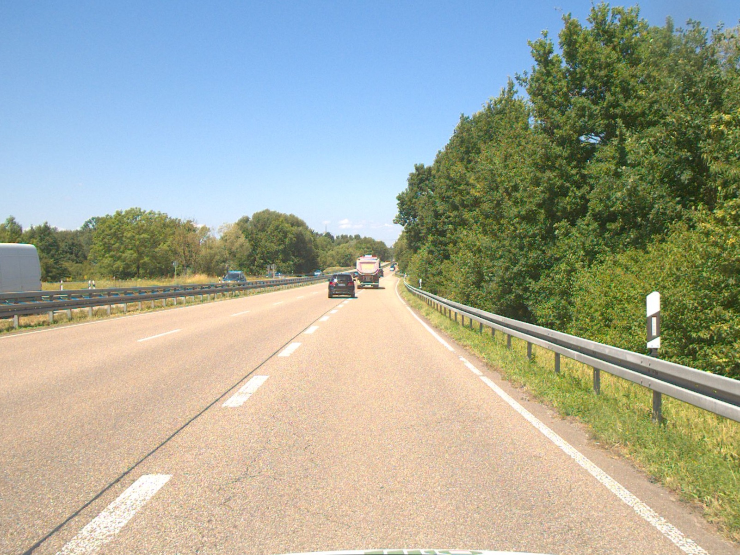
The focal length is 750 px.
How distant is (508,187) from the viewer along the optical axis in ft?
76.6

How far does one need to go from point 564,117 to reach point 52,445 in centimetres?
1860

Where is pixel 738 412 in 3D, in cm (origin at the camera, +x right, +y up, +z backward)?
(287, -100, -577)

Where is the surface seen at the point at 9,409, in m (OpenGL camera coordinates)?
(-4.27, -1.49, -8.94)

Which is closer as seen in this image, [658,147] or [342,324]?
[658,147]

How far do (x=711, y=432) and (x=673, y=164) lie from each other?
10410 millimetres

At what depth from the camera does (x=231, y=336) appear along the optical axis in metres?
19.6

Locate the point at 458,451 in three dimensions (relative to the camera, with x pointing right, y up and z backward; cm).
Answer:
(80, -149, -670)

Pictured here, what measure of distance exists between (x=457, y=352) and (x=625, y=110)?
9070 millimetres

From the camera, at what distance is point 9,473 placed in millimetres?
5868

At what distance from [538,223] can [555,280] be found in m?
2.77

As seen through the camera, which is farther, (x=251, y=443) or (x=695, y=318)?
(x=695, y=318)

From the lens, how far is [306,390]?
33.8 ft

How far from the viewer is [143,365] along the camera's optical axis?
13.2 metres

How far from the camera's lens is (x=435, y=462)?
6.33 meters

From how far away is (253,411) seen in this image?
8.78 metres

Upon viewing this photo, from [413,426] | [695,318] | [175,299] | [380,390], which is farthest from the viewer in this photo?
[175,299]

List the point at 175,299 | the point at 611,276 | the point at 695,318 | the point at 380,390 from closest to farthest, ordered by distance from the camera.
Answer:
the point at 380,390
the point at 695,318
the point at 611,276
the point at 175,299

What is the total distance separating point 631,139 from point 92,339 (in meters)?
13.9

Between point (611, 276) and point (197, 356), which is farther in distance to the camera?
point (611, 276)

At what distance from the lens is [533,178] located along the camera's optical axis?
75.4 ft

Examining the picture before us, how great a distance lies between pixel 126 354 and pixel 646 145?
1280 cm

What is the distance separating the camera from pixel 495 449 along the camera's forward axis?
22.4 ft
